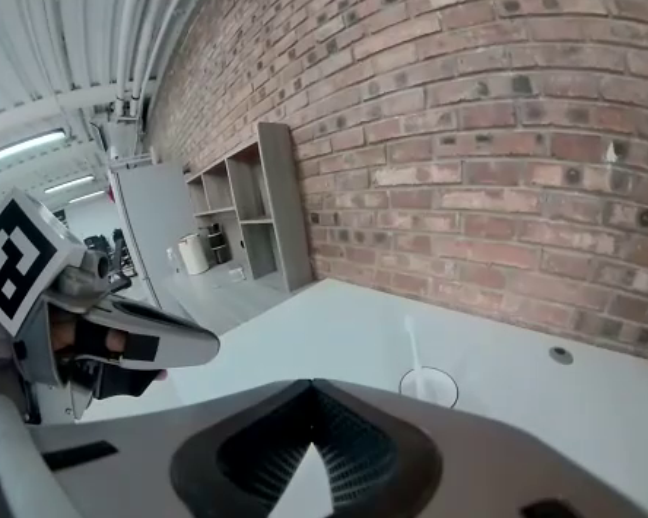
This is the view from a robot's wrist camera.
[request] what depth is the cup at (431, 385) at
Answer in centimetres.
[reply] Roughly 24.6 cm.
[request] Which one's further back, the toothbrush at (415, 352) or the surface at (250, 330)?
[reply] The surface at (250, 330).
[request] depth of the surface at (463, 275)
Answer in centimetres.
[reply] Roughly 49.2 cm.
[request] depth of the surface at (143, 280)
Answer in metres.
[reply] Roughly 1.370 m.
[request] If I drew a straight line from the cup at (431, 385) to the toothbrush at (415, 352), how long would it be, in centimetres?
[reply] Roughly 18.6 cm.
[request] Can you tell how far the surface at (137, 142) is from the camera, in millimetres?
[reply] Roughly 2750 mm.
